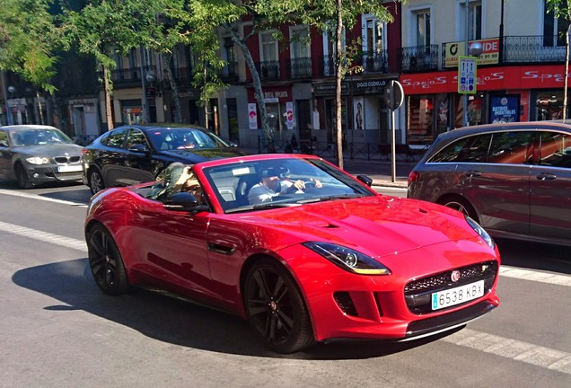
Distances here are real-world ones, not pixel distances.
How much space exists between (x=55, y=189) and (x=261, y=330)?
526 inches

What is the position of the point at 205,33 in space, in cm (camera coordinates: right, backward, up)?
(-322, -2325, 641)

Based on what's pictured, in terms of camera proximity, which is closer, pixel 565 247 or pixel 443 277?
pixel 443 277

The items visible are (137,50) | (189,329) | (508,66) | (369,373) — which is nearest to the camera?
(369,373)

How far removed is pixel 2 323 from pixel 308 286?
3.21 meters

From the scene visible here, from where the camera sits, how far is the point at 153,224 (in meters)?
5.40

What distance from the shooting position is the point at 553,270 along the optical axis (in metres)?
6.45

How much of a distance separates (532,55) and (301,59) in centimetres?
1292

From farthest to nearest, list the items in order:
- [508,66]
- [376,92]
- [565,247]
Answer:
1. [376,92]
2. [508,66]
3. [565,247]

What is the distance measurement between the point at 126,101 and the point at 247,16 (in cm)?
1572

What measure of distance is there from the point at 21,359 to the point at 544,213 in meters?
5.64

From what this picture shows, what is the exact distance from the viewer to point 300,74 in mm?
33469

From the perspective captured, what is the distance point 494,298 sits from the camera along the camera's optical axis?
4.34 m

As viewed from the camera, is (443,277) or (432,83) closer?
(443,277)

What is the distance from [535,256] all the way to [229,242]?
4.42 meters

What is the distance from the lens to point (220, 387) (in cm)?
386

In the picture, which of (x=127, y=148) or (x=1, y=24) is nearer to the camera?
(x=127, y=148)

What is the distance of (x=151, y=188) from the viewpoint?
6039mm

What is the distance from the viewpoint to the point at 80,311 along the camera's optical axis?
5664 millimetres

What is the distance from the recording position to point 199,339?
4.77 m

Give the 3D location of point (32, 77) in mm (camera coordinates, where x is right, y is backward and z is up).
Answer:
(-16299, -37469, 7498)

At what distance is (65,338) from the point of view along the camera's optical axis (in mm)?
4945

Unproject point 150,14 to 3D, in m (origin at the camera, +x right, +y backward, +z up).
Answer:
(-6.40, -27.53, 8.49)
